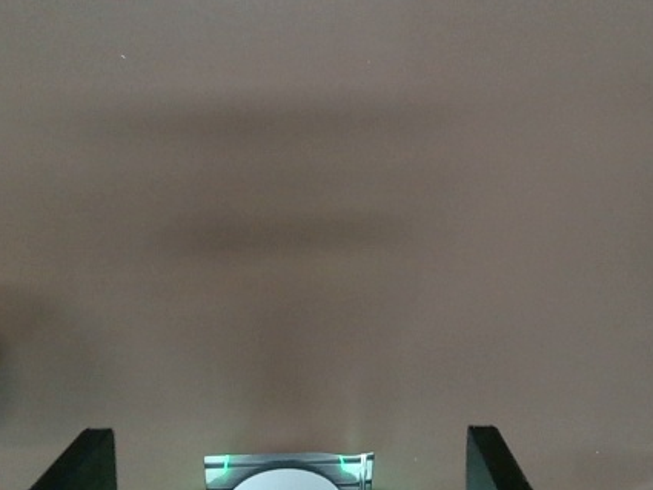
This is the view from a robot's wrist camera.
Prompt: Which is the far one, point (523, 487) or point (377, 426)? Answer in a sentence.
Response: Point (377, 426) is further.

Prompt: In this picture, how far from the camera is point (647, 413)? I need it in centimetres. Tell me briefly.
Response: 70.2 cm from the camera.

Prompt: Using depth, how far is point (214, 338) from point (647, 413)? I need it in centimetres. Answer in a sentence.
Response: That's roughly 51.0 cm.

